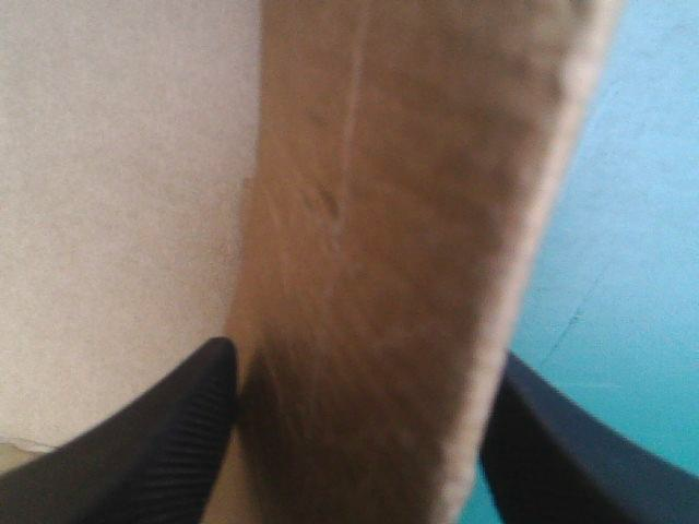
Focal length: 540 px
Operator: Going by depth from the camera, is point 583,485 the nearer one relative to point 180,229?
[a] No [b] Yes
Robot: [b] Yes
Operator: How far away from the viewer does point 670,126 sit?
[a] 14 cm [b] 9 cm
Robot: [a] 14 cm
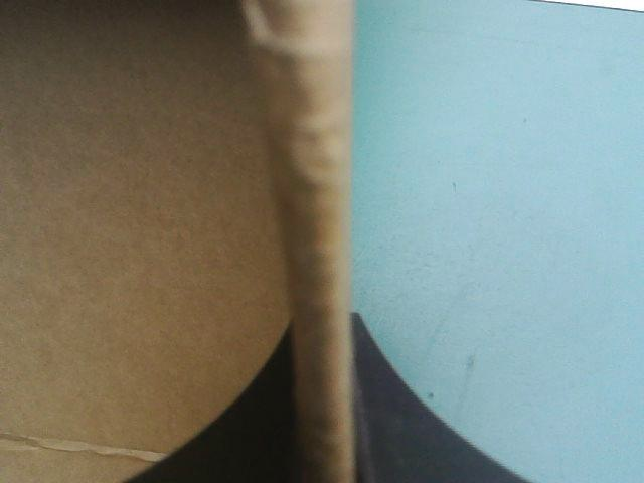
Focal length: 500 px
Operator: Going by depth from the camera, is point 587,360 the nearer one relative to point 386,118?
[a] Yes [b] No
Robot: [a] Yes
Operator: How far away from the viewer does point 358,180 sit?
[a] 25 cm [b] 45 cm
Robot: [b] 45 cm
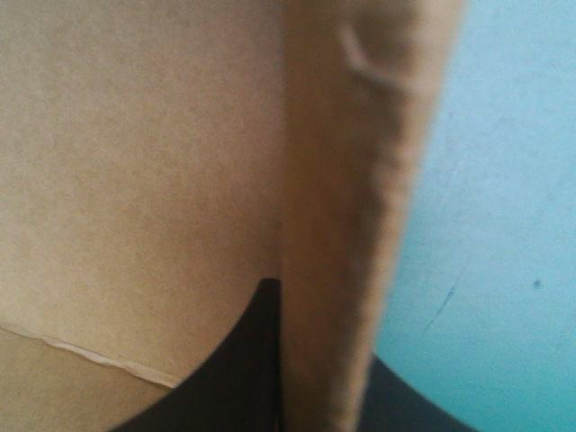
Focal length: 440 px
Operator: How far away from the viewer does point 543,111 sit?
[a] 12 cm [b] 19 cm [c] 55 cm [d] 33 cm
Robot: [b] 19 cm
